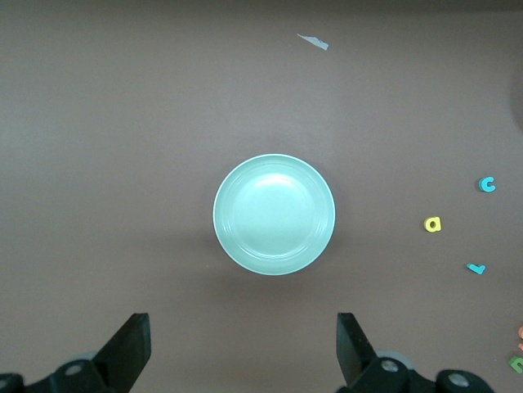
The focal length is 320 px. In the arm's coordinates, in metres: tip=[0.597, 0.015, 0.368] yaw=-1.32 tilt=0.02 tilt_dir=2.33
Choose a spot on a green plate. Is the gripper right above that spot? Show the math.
Green plate: at (274, 214)
Going straight down, the gripper lands at: (263, 215)
Offset right in the picture ≈ 0.020 m
Offset up in the picture ≈ 0.000 m
Picture right, in the arm's axes = (cos(yaw), sin(yaw)) = (cos(-1.32), sin(-1.32)) = (0.248, -0.969)
Picture up, in the arm's axes = (-sin(yaw), cos(yaw)) = (0.969, 0.248)
Move = offset right * picture right + offset up * picture up = 0.020 * (0.248, -0.969) + 0.000 * (0.969, 0.248) = (0.005, -0.019) m
Goal = tip + move = (0.597, 0.015) + (0.005, -0.019) = (0.602, -0.004) m
Length of the move = sqrt(0.005^2 + (-0.019)^2) = 0.01965 m
Lined up (within 0.02 m)? 0.01965 < 0.02, so yes
